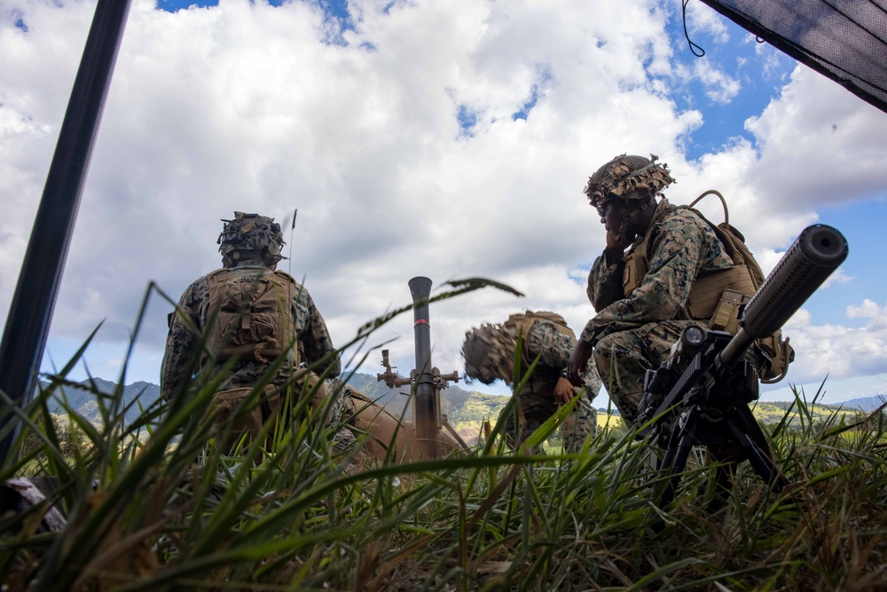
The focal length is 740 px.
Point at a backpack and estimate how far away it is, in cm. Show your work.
Position in the image: (725, 290)
Edges: (678, 207), (787, 370)
Size in the image = √((787 − 678)² + (370 − 207)²) = 196 px
True size ≈ 56.5 cm
Distance = focal length × true size ÷ size in the image = 740 × 56.5 ÷ 196 = 213.3 cm
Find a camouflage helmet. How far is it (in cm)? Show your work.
Position in the image: (628, 180)
Edges: (584, 190), (670, 171)
Size in the image = √((670 − 584)² + (190 − 171)²) = 88 px
True size ≈ 28.2 cm
Distance = focal length × true size ÷ size in the image = 740 × 28.2 ÷ 88 = 237.1 cm
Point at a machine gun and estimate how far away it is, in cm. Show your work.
Position in the image: (726, 366)
Edges: (662, 504), (827, 227)
Size in the image = √((827 − 662)² + (504 − 227)²) = 322 px
True size ≈ 53.2 cm
Distance = focal length × true size ÷ size in the image = 740 × 53.2 ÷ 322 = 122.3 cm
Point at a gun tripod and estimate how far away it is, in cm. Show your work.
Position in the image: (719, 444)
Edges: (667, 445), (768, 446)
Size in the image = √((768 − 667)² + (446 − 445)²) = 101 px
True size ≈ 16.9 cm
Distance = focal length × true size ÷ size in the image = 740 × 16.9 ÷ 101 = 123.8 cm
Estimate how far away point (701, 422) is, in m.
1.256
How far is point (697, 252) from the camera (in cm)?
208.2
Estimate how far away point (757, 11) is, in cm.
200.6
